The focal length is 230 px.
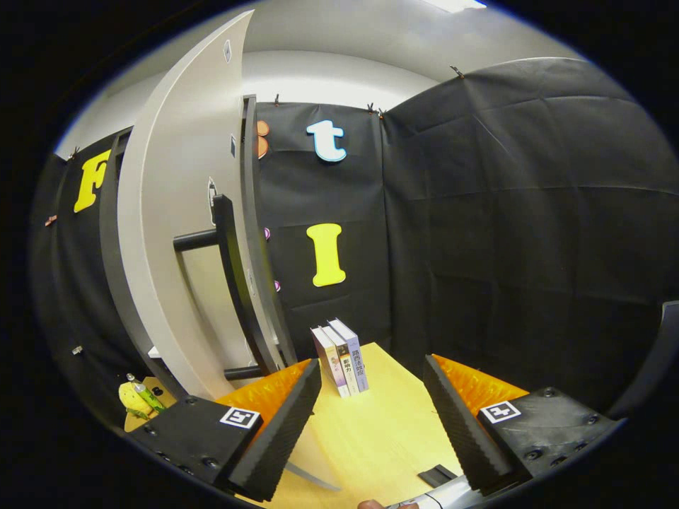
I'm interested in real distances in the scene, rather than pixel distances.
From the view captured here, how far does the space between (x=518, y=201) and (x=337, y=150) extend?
0.86 m

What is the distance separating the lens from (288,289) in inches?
41.06

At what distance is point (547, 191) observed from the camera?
0.48 m

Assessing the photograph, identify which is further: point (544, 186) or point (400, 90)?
point (400, 90)

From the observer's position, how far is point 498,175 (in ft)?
2.06

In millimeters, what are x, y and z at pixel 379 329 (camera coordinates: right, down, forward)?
(219, 490, 1237)

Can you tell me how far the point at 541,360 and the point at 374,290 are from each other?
35.63 inches

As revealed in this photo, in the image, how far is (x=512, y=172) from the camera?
57.5 cm

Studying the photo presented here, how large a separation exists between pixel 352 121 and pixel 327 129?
20.5 centimetres

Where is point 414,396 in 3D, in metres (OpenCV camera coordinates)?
(0.194, 0.454, 0.507)

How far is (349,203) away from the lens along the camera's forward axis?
3.682 ft

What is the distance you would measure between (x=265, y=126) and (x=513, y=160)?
42.03 inches

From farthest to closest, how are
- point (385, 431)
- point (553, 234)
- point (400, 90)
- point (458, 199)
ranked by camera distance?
point (400, 90) → point (458, 199) → point (553, 234) → point (385, 431)

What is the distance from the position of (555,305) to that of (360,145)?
1232 millimetres

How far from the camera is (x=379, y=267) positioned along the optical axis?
1209mm

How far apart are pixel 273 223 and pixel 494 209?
2.917 feet

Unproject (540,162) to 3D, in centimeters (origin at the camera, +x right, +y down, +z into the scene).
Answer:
(62.3, -35.7, 47.1)

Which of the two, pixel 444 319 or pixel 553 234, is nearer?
pixel 553 234

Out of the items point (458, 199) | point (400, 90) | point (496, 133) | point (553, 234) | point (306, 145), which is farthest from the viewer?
point (400, 90)

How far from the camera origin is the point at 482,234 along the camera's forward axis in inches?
29.04

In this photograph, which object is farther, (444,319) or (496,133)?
(444,319)

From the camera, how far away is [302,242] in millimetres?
1046

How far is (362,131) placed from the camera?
1.14m
